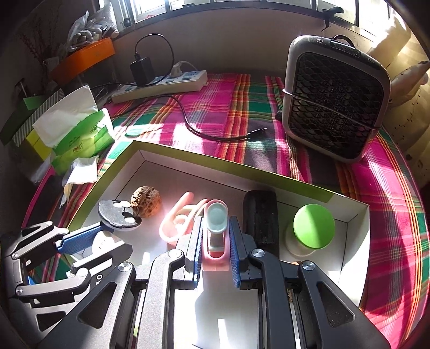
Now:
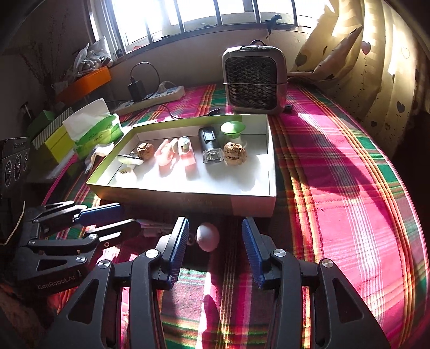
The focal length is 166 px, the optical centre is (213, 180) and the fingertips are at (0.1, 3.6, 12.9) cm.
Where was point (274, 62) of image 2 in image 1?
[382, 92]
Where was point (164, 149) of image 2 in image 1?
[179, 221]
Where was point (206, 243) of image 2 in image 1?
out of view
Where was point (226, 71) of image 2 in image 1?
[297, 72]
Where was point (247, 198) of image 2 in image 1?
out of view
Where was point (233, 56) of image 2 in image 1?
[317, 53]
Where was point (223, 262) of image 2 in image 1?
out of view
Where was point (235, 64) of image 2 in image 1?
[318, 67]
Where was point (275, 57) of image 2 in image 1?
[383, 82]
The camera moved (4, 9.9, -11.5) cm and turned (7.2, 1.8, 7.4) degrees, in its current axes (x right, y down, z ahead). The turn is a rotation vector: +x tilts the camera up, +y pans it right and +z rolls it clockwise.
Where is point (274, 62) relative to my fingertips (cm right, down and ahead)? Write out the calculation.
In image 1: (382, 92)
Lens distortion: too large to triangulate
Depth by eye: about 19.9 cm
Right of the camera: about 9.5 cm
Down from the camera: about -18.6 cm
Offset = (right, down, depth) - fingertips = (9.5, -18.6, 19.9) - (0.1, 3.6, 12.9) = (9.4, -22.2, 7.0) cm
Between the fingers? no
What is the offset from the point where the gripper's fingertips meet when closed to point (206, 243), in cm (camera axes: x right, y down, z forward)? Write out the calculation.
In image 1: out of view, so can't triangulate
Depth by eye: about 12.7 cm
Right of the camera: about -0.6 cm
Down from the camera: about 5.1 cm
Offset = (right, down, depth) - fingertips = (-0.6, 5.1, 12.7) - (0.1, 3.6, 12.9) = (-0.7, 1.5, -0.2) cm
Between the fingers? maybe
